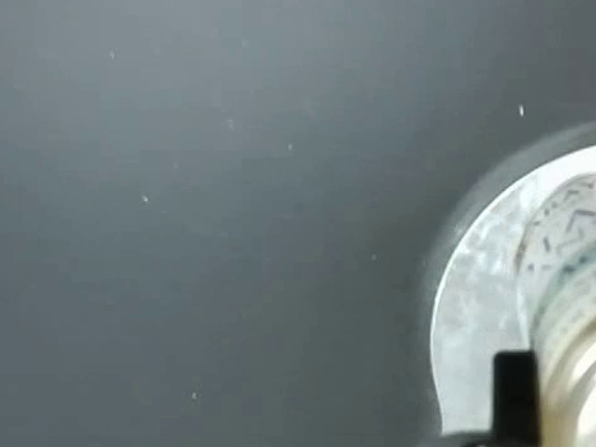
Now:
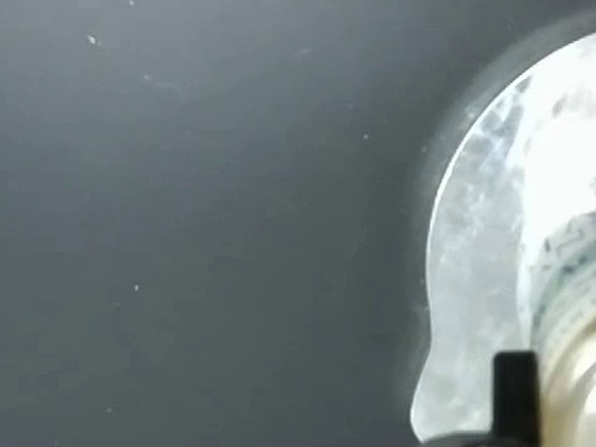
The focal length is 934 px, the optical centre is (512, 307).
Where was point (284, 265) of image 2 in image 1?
[315, 367]
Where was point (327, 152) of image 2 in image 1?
[343, 270]
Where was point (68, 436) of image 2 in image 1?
out of view
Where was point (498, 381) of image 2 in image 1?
on the gripper
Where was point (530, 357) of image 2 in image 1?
on the gripper
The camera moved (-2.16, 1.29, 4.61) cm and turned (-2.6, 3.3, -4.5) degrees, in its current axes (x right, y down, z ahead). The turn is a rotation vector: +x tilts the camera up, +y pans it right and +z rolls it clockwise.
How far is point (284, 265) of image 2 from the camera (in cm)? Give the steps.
Match in image 1: (315, 367)
Lens distortion: small
With the camera's turn undone = (315, 367) rotated by (2.6, -3.3, 4.5) degrees = (256, 307)
Shift in y = 307 − 265 = 42 px
Pixels from centre = 307 − 307 = 0 px
Depth = (focal length × move down − pixels from centre × move ahead) ÷ shift = (934 × 1.29 − 0 × 4.61) ÷ 42 = (1204.86 − 0) ÷ 42 = 1204.86 ÷ 42 = 28.7 cm
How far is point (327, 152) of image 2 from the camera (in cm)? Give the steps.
Match in image 1: (343, 270)
Lens distortion: small
With the camera's turn undone = (343, 270) rotated by (2.6, -3.3, 4.5) degrees = (291, 211)
Shift in y = 211 − 152 = 59 px
Pixels from centre = 211 − 307 = -96 px
Depth = (focal length × move down − pixels from centre × move ahead) ÷ shift = (934 × 1.29 − (-96) × 4.61) ÷ 59 = (1204.86 − (-442.56)) ÷ 59 = 1647.42 ÷ 59 = 27.9 cm
